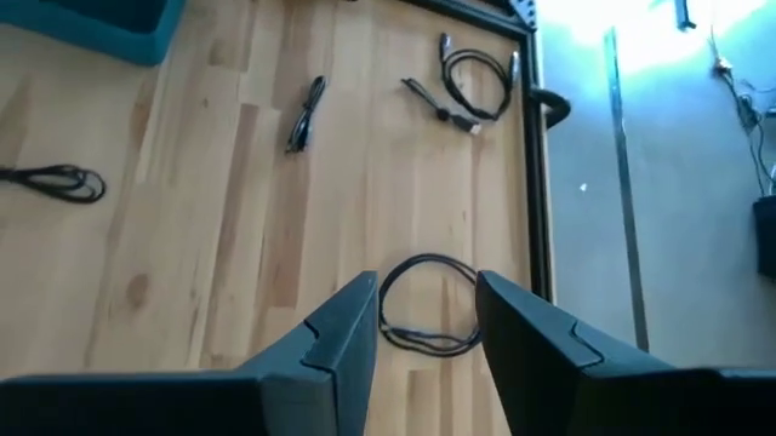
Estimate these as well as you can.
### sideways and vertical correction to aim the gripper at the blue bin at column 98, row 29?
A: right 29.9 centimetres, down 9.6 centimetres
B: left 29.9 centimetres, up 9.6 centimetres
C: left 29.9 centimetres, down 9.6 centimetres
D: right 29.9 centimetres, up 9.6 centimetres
B

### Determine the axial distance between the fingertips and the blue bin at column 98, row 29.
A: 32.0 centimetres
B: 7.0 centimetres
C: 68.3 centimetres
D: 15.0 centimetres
A

